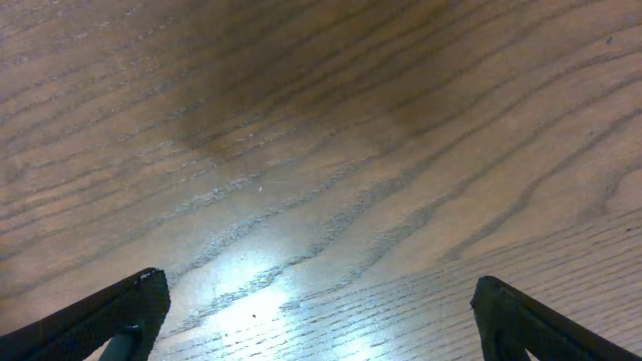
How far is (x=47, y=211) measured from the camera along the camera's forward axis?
146 mm

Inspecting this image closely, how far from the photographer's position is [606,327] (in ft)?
0.524

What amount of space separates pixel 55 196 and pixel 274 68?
0.114 metres

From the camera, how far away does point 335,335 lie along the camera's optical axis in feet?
0.522

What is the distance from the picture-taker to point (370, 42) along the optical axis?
0.440 ft

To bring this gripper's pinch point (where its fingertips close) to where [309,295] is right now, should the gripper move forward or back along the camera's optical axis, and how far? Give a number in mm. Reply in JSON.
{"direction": "forward", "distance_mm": 60}

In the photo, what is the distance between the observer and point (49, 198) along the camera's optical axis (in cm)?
14.5

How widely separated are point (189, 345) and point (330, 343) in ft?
0.229

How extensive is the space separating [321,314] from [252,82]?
0.112 metres

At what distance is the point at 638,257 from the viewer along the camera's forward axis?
15.3 cm

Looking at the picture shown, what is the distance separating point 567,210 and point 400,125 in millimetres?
88

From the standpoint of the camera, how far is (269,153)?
14.2 centimetres

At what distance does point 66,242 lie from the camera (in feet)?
0.489

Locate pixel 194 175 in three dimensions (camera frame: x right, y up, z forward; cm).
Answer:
(-5.5, 0.1, 14.4)

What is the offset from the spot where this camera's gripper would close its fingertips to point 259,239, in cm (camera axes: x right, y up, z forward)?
(-2.7, 0.7, 5.5)

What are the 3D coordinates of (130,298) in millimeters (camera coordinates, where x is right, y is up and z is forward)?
(-46, -29, 79)

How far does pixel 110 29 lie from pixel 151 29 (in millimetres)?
17

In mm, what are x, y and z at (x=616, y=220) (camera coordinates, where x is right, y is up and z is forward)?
(138, -19, 149)

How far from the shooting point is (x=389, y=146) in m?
0.142

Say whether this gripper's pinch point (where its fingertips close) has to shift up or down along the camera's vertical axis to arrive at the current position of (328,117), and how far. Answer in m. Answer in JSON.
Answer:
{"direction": "up", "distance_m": 0.061}

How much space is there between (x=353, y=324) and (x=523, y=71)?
0.451 feet

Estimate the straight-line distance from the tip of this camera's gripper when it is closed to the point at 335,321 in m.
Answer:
0.072
